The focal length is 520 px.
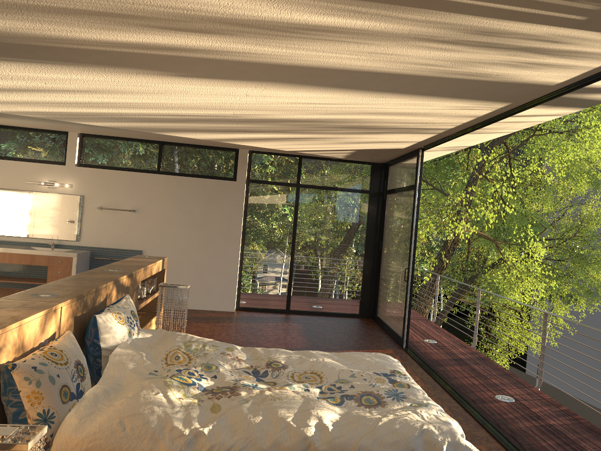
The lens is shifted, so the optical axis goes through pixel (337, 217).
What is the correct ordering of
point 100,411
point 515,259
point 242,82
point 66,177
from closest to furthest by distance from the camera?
point 100,411
point 242,82
point 66,177
point 515,259

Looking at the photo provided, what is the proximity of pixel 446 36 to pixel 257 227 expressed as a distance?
621 centimetres

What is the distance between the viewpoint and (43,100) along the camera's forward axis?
2723 millimetres

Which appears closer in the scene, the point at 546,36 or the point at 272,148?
the point at 546,36

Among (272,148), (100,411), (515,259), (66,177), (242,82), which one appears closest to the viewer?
(100,411)

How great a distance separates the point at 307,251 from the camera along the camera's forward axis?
814 cm

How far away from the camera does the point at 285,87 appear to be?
280 centimetres

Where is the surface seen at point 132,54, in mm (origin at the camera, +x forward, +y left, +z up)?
(2081, 820, 653)

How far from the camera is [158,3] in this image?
1608 millimetres

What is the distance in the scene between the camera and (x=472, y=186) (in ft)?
35.4

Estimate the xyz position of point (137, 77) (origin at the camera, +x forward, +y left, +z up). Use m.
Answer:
(2.41, 0.92, 0.65)

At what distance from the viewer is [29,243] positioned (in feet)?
24.5

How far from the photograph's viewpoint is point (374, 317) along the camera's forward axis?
824cm

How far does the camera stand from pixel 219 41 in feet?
6.56

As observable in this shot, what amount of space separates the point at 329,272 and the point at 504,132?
3703 millimetres

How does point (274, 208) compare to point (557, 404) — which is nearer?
point (557, 404)

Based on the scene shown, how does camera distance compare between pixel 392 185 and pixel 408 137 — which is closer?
pixel 408 137

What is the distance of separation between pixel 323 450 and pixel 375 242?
6.18 metres

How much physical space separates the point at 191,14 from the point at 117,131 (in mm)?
3378

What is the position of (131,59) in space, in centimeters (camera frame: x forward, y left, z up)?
(213, 84, 65)

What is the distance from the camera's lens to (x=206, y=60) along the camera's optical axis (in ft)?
7.31

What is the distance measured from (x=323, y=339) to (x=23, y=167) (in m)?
4.98

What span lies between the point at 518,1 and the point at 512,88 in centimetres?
152
